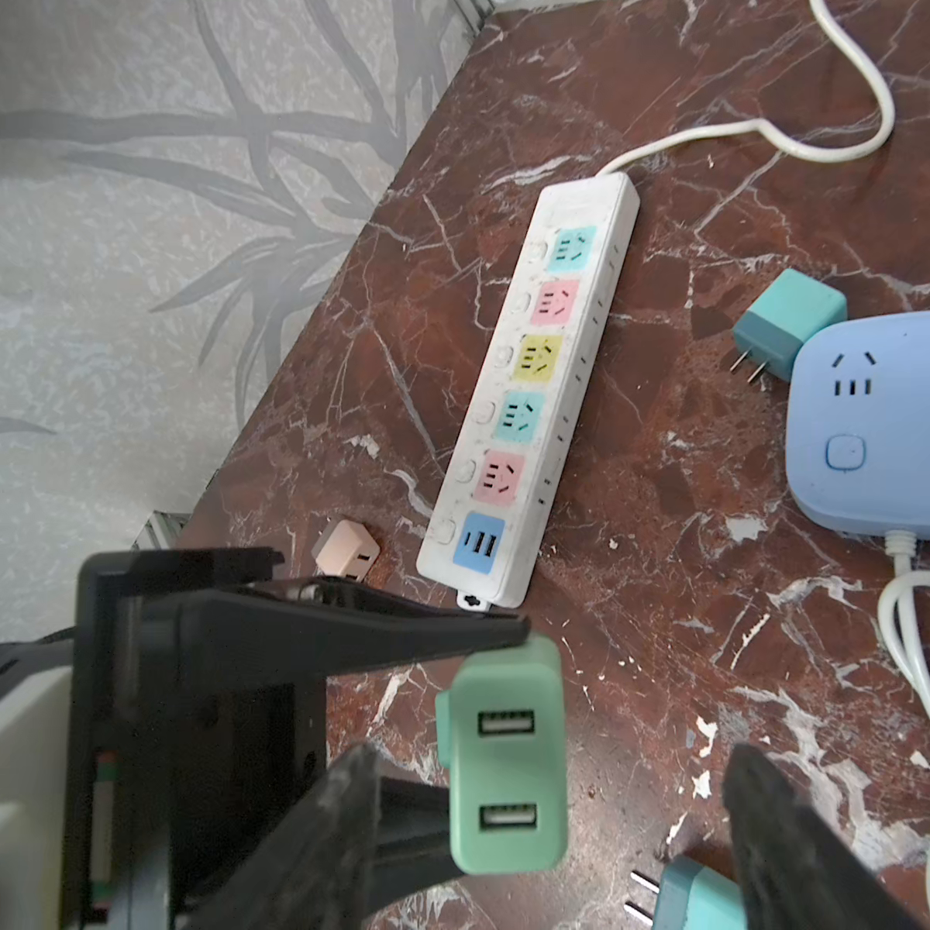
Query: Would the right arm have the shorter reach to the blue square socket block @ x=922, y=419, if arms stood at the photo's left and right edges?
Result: yes
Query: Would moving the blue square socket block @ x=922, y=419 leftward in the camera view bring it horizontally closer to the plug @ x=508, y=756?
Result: yes
